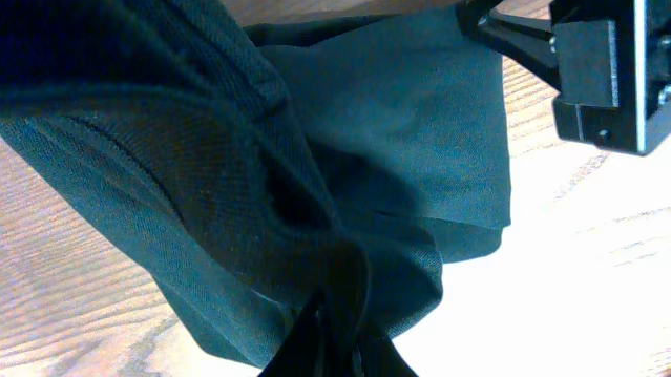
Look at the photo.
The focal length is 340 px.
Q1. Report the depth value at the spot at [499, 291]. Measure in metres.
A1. 0.24 metres.

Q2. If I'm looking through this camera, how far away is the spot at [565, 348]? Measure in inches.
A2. 10 inches.

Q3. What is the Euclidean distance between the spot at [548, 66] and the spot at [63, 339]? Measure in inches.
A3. 14 inches.

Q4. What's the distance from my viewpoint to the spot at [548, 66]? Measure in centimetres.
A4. 14 centimetres.

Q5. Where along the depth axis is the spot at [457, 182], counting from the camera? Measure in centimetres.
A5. 21 centimetres.

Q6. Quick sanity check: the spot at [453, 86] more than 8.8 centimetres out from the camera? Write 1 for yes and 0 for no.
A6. 1

